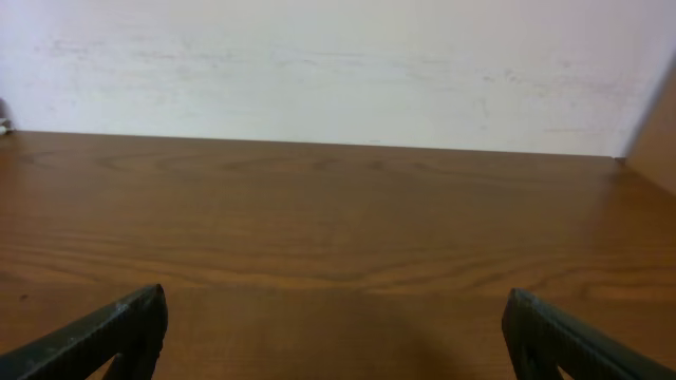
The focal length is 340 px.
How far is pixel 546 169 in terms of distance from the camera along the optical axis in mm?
567

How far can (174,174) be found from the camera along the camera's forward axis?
1.626 ft

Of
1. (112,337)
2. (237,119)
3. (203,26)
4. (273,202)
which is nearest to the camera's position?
(112,337)

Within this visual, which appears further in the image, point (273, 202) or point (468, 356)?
point (273, 202)

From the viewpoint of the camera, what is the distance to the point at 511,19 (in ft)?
1.69

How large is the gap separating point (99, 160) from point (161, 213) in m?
0.20

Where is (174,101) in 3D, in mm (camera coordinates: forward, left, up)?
(579, 272, 147)

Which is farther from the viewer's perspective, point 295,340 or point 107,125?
point 107,125

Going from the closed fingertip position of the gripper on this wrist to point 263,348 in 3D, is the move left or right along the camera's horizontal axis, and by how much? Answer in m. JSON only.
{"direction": "left", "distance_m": 0.056}

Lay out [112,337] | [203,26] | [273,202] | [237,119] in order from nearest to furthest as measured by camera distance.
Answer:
[112,337]
[273,202]
[203,26]
[237,119]

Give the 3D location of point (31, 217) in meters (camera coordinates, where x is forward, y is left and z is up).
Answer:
(0.394, 0.352, -0.034)

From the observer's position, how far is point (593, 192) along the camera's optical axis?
507 mm

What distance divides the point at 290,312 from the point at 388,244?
0.450 feet

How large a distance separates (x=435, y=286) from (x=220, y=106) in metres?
0.45

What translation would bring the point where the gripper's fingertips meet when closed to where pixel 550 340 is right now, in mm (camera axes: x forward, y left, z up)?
(-20, -48, 1)

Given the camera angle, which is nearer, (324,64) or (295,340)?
(295,340)

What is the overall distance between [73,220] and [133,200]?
6.6 centimetres

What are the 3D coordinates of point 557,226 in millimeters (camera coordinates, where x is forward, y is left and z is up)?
(427, -279, -48)

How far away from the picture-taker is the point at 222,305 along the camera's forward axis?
30.1cm

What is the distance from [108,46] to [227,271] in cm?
44.6

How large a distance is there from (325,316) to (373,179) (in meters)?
0.25

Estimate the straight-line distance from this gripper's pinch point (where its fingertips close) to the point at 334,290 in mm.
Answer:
234

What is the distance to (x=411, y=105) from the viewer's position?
58.0 cm

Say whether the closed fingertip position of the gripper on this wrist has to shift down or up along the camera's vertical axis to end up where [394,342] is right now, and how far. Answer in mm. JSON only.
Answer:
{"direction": "down", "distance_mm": 90}

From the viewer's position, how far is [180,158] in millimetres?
539

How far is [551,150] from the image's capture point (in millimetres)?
619

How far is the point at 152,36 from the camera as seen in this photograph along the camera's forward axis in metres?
0.53
